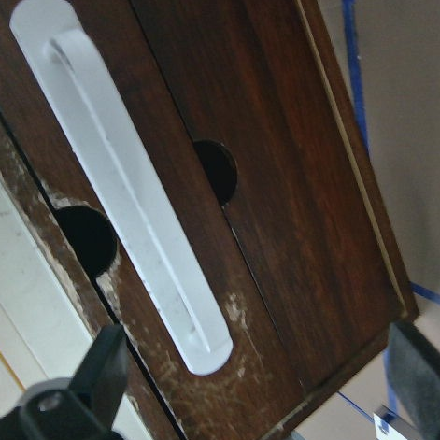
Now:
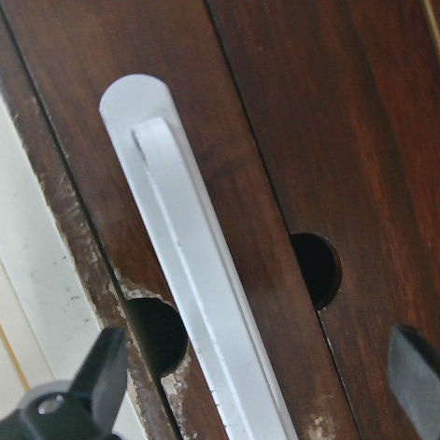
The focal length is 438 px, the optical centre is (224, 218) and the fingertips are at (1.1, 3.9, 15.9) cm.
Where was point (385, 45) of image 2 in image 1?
out of view
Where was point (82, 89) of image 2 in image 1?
out of view
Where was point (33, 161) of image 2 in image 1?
out of view
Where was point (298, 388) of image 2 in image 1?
[213, 271]
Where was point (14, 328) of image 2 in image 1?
out of view
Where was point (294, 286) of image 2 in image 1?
[202, 186]
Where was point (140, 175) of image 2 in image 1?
[59, 86]
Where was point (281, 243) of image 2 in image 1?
[187, 149]
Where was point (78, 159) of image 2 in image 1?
out of view
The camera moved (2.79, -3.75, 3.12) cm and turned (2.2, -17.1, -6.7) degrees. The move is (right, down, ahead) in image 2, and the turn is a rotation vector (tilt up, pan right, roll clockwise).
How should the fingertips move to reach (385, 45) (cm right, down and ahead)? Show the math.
Match in image 1: out of view, so can't triangulate
Estimated depth: about 20.1 cm
Right of the camera = (x - centre x) * depth / focal length = (385 - 224) * 20.1 / 438 = 7.4 cm
Down from the camera = (y - centre y) * depth / focal length = (45 - 218) * 20.1 / 438 = -7.9 cm
From the fingertips = (right, down, depth) - fingertips = (7.4, -7.9, 20.1) - (1.1, 3.9, 15.9) = (6.3, -11.8, 4.2) cm
Between the fingers? no
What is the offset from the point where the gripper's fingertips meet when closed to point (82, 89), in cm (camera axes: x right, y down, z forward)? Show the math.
Match in image 1: out of view, so can't triangulate
Estimated depth: about 18.0 cm
Right of the camera = (x - centre x) * depth / focal length = (82 - 224) * 18.0 / 438 = -5.8 cm
Down from the camera = (y - centre y) * depth / focal length = (89 - 218) * 18.0 / 438 = -5.3 cm
From the fingertips = (right, down, depth) - fingertips = (-5.8, -5.3, 18.0) - (1.1, 3.9, 15.9) = (-6.9, -9.2, 2.1) cm
Between the fingers? no
